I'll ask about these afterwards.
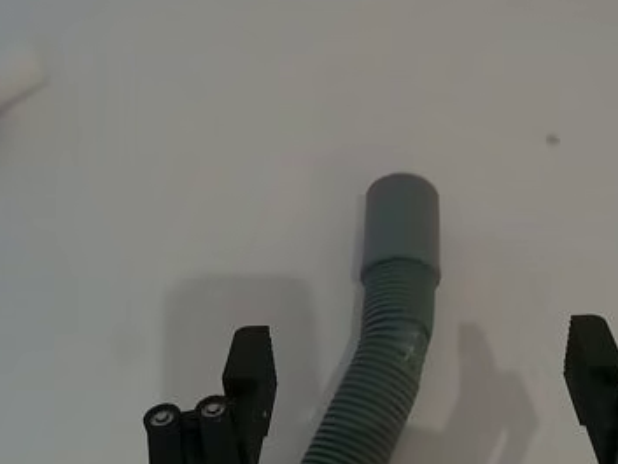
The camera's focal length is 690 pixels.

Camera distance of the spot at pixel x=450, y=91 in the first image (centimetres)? The camera is 32.1 centimeters from the spot at pixel x=450, y=91 in the first image.
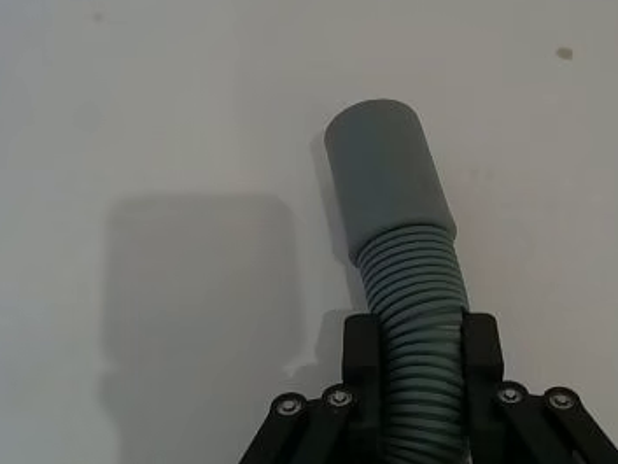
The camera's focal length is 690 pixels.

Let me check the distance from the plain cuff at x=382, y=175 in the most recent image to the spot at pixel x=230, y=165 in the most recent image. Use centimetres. My estimate is 4.9 centimeters.
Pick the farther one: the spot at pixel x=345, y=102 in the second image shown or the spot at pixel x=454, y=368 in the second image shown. It would be the spot at pixel x=345, y=102 in the second image shown.
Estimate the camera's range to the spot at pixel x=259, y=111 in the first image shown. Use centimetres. 32.9 centimeters or so.
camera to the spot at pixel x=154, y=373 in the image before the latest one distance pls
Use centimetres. Looks like 23.9 centimeters.
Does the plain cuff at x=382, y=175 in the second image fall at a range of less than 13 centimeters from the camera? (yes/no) No
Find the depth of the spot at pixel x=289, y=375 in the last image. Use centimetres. 16.3 centimeters or so.
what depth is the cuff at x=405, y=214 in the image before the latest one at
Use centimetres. 24.3 centimeters or so.
